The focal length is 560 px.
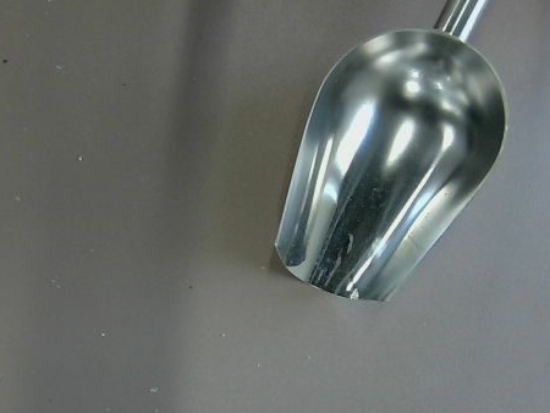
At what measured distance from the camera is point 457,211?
302 millimetres

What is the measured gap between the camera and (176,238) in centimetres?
32.3

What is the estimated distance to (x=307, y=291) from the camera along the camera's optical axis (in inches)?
12.89

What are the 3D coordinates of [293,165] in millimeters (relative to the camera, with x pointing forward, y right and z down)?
(328, 11, -24)

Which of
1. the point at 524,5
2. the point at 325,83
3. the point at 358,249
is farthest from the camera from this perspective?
the point at 524,5

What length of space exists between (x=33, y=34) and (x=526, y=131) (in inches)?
11.37

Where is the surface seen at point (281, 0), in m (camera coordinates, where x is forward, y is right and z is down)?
(0.328, 0.004, -0.118)

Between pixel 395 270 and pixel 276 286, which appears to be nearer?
pixel 395 270

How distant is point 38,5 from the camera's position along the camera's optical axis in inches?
12.58

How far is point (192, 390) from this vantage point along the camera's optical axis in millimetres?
323

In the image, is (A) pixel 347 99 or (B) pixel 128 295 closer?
(A) pixel 347 99

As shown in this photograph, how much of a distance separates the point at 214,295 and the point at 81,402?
0.325 ft

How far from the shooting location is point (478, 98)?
29.3cm

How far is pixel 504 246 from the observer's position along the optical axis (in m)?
0.334

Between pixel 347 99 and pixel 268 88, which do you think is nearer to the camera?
pixel 347 99

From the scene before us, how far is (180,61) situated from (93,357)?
17.8 cm

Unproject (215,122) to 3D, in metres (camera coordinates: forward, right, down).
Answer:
(0.325, -0.034, -0.048)

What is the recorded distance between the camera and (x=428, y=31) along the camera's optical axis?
0.285 m

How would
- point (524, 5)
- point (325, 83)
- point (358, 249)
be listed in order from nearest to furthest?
point (325, 83) < point (358, 249) < point (524, 5)

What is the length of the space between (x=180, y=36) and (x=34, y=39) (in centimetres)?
8.4

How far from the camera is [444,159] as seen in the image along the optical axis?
0.993 feet

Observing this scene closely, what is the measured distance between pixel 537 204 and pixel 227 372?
0.203 m

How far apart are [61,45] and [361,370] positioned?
0.255 meters
